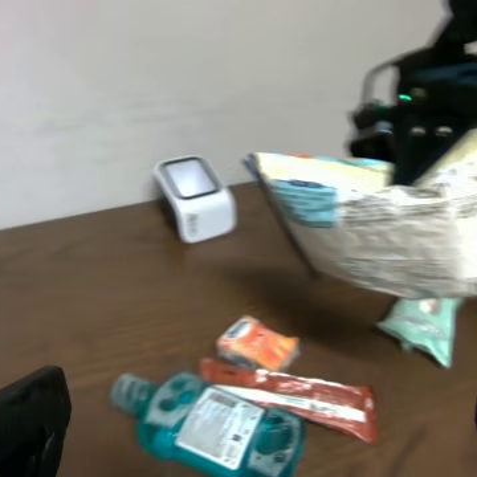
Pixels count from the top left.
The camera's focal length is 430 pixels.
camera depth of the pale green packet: 19.0 in.
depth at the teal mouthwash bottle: 14.1 in.
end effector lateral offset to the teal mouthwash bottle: 2.1 in to the left.
